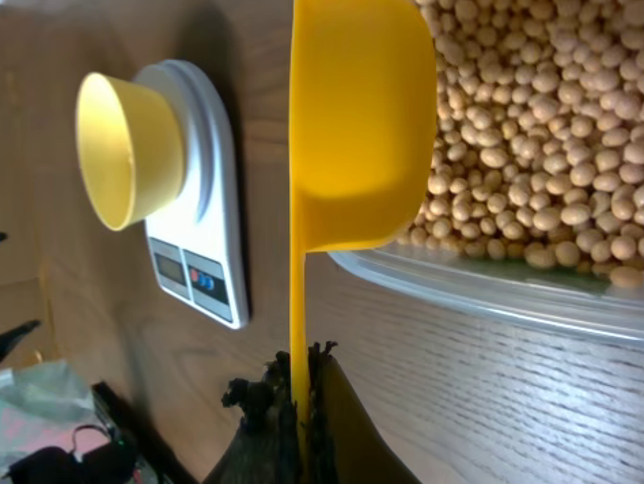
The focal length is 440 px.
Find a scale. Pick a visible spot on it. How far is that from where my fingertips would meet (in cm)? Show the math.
Where the fingertips would meet: at (289, 399), depth ≈ 9.5 cm
Scale: at (193, 227), depth ≈ 37.5 cm
Forward = object depth - fingertip depth = 37.5 - 9.5 = 28.0 cm
Right of the fingertips ≈ -8.2 cm
Down from the fingertips ≈ -4.3 cm
Straight-line distance = √(forward² + right² + down²) = √(28.0² + (-8.2)² + (-4.3)²) = 29.5 cm
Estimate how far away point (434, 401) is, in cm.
24.6
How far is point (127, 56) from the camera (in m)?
0.47
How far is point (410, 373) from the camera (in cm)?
25.5
